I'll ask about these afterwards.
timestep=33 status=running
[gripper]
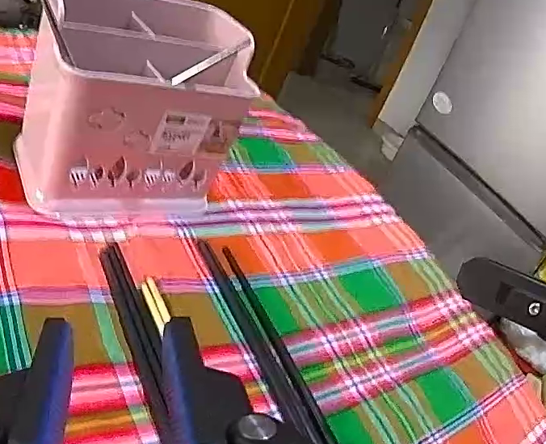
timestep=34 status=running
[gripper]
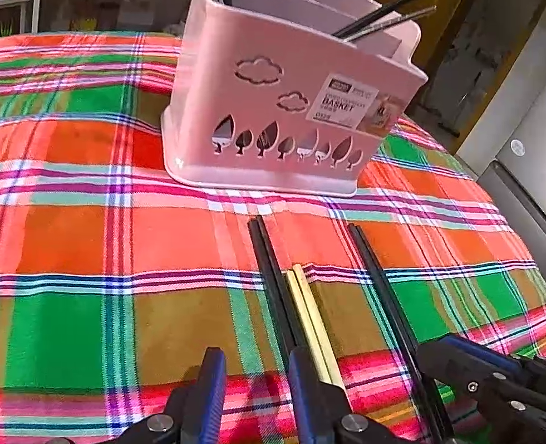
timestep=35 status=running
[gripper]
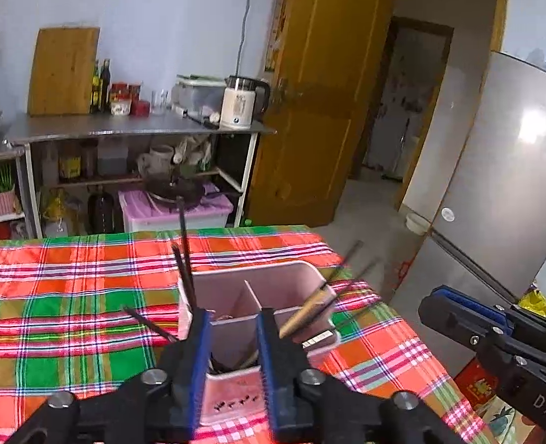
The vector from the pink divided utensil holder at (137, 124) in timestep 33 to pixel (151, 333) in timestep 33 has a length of 133 millimetres.
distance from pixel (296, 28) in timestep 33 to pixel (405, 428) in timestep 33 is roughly 2087 millimetres
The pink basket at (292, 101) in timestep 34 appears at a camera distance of 189 millimetres.
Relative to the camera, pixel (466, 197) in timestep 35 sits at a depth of 1003 millimetres.
